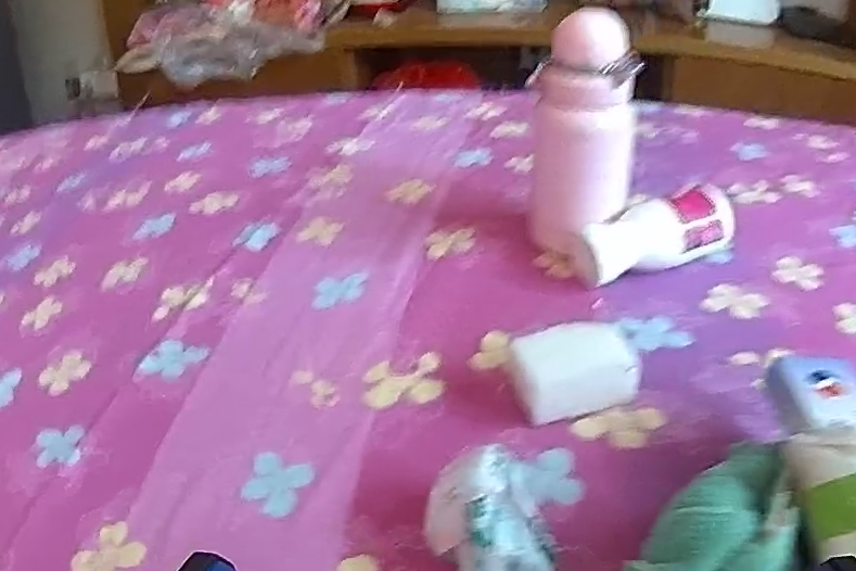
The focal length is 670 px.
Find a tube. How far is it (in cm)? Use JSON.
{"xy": [660, 237], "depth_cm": 42.4}
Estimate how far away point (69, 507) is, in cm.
28.4
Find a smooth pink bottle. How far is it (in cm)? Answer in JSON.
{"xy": [584, 139], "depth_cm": 40.4}
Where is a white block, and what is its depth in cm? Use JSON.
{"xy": [573, 372], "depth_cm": 32.8}
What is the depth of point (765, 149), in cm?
65.5
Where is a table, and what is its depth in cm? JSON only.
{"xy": [123, 345], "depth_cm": 38.4}
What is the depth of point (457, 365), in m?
0.373
